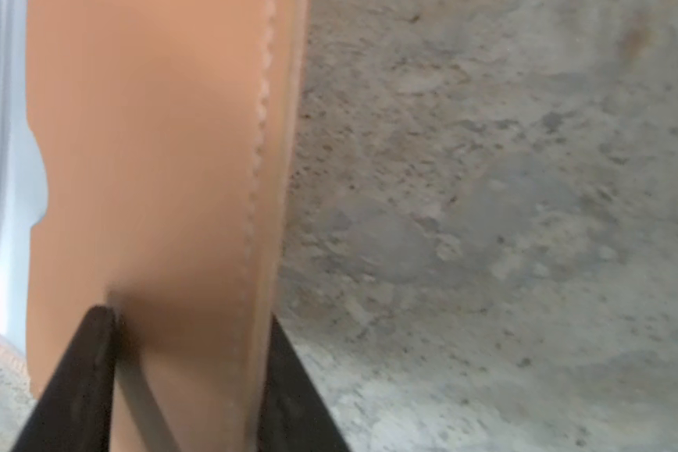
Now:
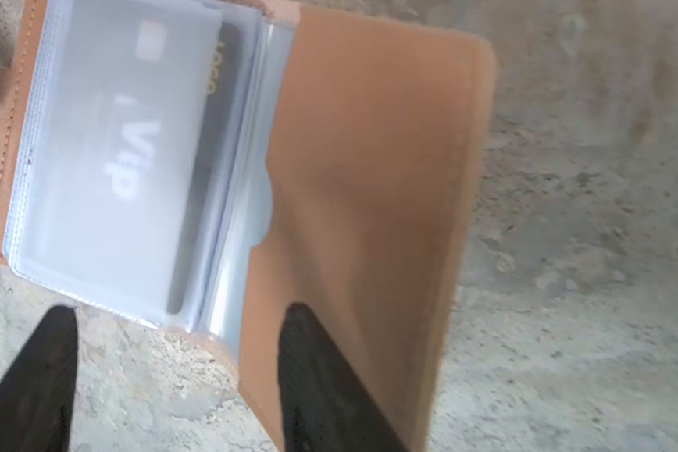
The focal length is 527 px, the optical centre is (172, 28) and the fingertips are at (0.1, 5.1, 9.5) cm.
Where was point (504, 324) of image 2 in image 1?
[452, 328]
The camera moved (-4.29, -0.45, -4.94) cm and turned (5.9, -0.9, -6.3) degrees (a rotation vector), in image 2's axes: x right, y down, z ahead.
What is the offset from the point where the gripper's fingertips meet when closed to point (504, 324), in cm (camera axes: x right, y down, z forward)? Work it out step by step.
In image 1: (452, 328)
Lens distortion: small
Without the rotation = (452, 328) rotated by (-5.9, 0.9, 6.3) degrees = (443, 440)
Shift in y = 440 − 324 = 116 px
Pixels from centre = 440 − 28 = 412 px
Depth = (focal length × move down − pixels from centre × move ahead) ÷ shift = (527 × (-0.45) − 412 × (-4.94)) ÷ 116 = (-237.15 − (-2035.28)) ÷ 116 = 1798.13 ÷ 116 = 15.5 cm
Right of the camera ≈ 9.8 cm
Down from the camera ≈ 8.1 cm
Offset = (right, down, depth) − fingertips = (9.8, 8.1, 15.5) − (0.1, 5.1, 9.5) = (9.7, 3.0, 6.0) cm
Is that point where the fingertips would close? no
